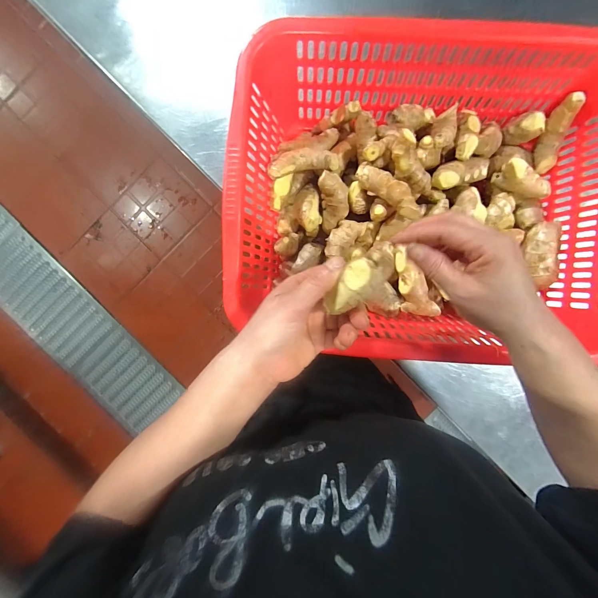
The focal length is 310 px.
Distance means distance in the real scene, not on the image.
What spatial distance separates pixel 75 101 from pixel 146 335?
103.1cm

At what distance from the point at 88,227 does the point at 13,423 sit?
84.0 cm

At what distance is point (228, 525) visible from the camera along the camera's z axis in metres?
0.204

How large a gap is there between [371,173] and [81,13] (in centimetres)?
51.3

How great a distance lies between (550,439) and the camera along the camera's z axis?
0.292 meters

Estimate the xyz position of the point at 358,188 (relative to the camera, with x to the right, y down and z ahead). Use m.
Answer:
(0.075, -0.139, 0.394)

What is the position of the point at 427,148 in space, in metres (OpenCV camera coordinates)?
(0.153, -0.179, 0.370)

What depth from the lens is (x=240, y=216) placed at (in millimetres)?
330

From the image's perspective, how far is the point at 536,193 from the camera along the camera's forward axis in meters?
0.383

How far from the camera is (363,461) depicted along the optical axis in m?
0.237

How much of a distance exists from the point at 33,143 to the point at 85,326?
31.89 inches

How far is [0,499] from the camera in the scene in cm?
119.8

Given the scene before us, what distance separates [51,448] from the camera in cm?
131.1

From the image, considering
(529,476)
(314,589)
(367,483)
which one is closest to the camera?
(314,589)

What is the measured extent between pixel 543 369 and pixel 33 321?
1.714 m

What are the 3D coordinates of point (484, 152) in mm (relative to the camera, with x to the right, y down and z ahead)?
(231, -183, 388)

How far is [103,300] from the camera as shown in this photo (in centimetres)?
130.7

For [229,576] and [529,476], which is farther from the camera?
[529,476]

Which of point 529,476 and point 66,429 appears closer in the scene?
point 529,476

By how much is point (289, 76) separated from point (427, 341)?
338 millimetres

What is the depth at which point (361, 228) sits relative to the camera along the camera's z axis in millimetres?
401

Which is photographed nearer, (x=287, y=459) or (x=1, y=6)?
(x=287, y=459)

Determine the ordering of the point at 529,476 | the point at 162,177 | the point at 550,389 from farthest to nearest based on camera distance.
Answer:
the point at 162,177
the point at 529,476
the point at 550,389
